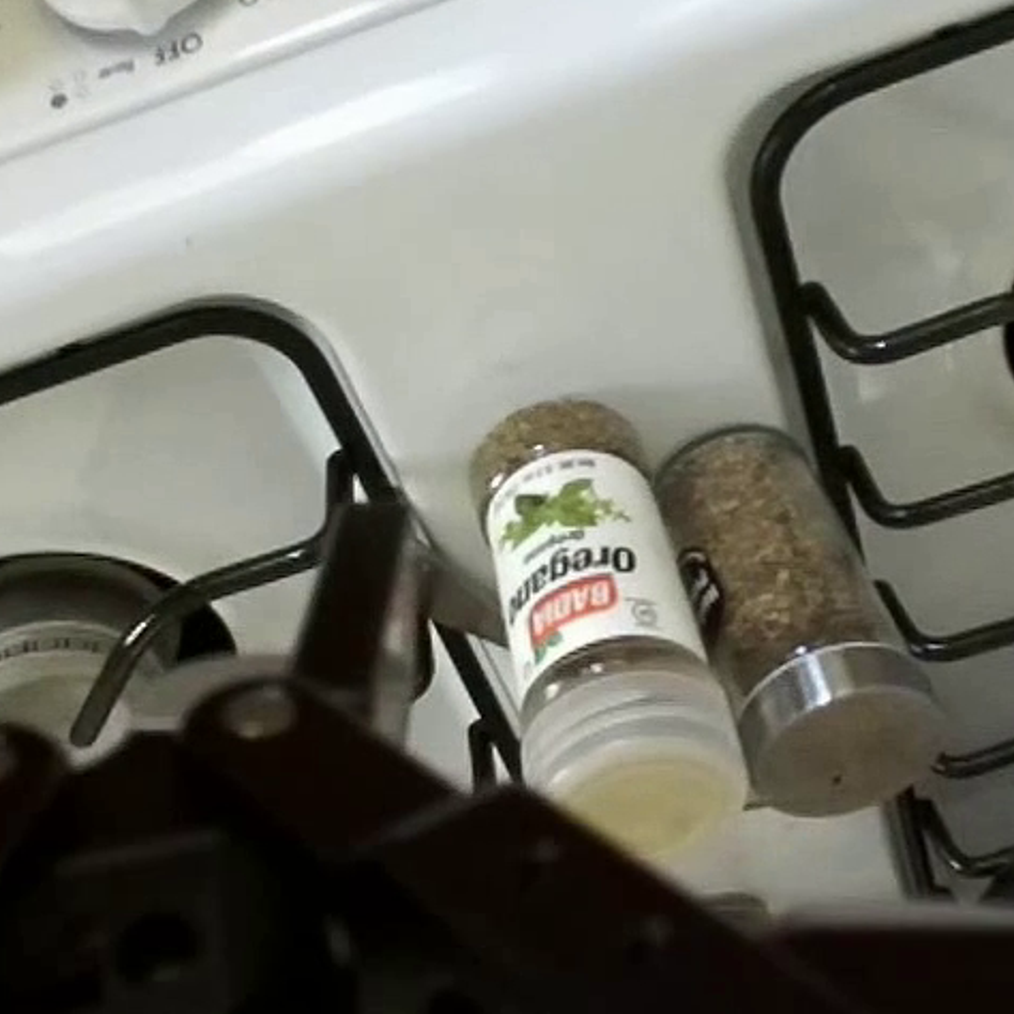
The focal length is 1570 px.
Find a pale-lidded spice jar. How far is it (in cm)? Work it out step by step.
Location: (630, 739)
Edges: (513, 654), (689, 608)
Size in pixels = √((689 - 513)² + (654 - 608)²) = 182 px
True size ≈ 3.9 cm
Distance from the camera = focal length × true size / size in pixels = 1570 × 3.9 / 182 = 33.6 cm
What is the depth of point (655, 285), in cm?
37.2
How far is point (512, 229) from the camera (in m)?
0.35
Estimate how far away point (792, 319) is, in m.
0.38
